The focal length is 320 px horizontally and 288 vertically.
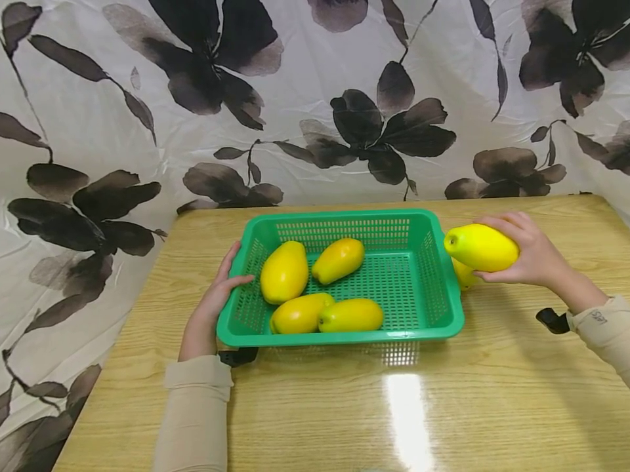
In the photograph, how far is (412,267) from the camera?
594 mm

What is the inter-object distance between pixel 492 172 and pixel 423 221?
24.0 centimetres

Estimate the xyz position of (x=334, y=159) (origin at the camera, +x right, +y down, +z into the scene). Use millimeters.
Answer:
(39, -174, 650)

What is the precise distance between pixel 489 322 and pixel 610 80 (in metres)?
0.47

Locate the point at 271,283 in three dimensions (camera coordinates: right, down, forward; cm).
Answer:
(-7.0, 8.6, 53.9)

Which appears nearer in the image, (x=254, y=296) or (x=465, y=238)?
(x=465, y=238)

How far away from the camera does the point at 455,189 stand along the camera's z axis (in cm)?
69.4

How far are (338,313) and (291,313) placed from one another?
0.08m

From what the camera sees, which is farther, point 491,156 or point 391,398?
point 491,156

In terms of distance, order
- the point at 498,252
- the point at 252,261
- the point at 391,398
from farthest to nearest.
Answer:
1. the point at 252,261
2. the point at 391,398
3. the point at 498,252

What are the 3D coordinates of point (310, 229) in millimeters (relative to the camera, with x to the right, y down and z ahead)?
(-8, -15, 637)

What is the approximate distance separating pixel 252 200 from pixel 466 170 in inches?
19.15

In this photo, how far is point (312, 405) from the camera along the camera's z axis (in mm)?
476

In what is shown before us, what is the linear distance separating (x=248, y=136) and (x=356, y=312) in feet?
1.37

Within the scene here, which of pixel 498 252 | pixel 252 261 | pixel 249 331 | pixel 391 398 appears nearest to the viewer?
pixel 498 252

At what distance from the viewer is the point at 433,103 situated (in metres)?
0.53

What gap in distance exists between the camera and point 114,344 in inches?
23.46

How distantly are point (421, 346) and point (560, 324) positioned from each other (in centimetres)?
21.0

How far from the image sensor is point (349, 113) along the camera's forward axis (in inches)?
22.25

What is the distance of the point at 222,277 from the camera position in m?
0.53

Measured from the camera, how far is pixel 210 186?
766 millimetres

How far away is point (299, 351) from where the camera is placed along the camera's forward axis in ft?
1.76

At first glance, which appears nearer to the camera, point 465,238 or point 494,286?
point 465,238
